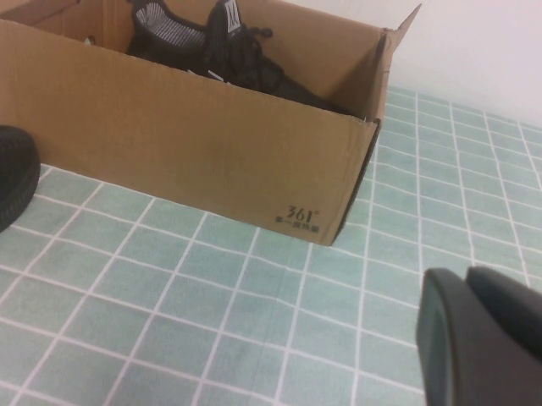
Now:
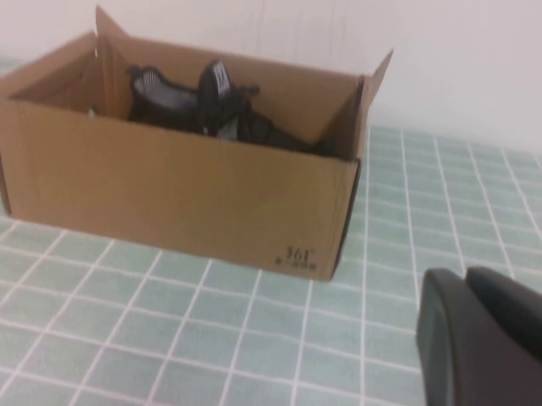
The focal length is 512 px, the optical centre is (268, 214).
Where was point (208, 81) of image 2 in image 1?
[218, 19]
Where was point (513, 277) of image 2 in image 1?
[520, 260]
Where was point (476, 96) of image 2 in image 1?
[499, 62]
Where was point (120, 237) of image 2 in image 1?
[111, 180]
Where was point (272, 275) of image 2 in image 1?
[270, 234]
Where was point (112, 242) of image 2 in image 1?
[101, 184]
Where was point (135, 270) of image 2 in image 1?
[125, 216]
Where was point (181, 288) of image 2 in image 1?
[173, 239]
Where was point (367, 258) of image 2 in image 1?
[371, 224]
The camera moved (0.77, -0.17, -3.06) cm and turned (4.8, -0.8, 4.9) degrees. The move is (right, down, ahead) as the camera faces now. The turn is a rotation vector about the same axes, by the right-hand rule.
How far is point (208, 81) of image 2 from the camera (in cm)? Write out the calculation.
Match in image 1: (218, 19)
Lens distortion: small
Corrected for the turn = (218, 19) rotated by (-4.8, 0.8, -4.9) degrees = (212, 71)
Parallax in y = 71 - 81 = -10 px
Pixels from centre = 71 - 214 = -143 px
Depth = (focal length · move down - pixels from centre · move ahead) / parallax = (512 · (-0.17) - (-143) · (-3.06)) / (-10) = (-87.04 - 437.58) / (-10) = -524.62 / (-10) = 52.5 cm
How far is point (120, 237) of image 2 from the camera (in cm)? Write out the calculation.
Match in image 1: (111, 180)
Lens distortion: small
Corrected for the turn = (111, 180) rotated by (-4.8, 0.8, -4.9) degrees = (118, 236)
Parallax in x = 118 - 120 = -2 px, too small to triangulate
Depth ≈ 48.1 cm
